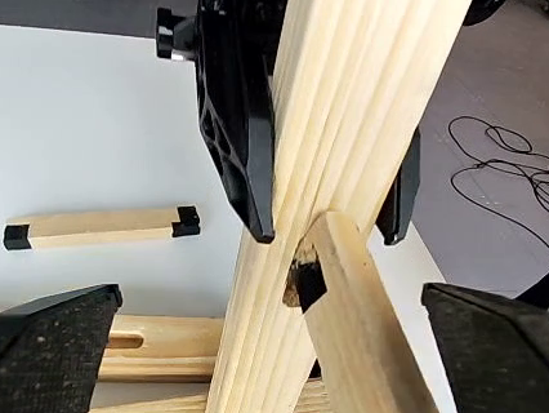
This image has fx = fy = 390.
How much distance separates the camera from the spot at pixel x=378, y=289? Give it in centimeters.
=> Somewhere near 9.6 centimeters.
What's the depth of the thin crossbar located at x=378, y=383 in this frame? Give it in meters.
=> Roughly 0.080 meters.
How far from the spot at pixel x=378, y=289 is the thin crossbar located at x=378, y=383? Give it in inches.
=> Just about 0.9 inches.
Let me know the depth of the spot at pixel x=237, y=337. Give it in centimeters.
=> The camera is 14.2 centimeters from the spot at pixel x=237, y=337.
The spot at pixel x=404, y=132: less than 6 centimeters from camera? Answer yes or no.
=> no
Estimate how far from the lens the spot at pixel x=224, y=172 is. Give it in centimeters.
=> About 11.6 centimeters from the camera.
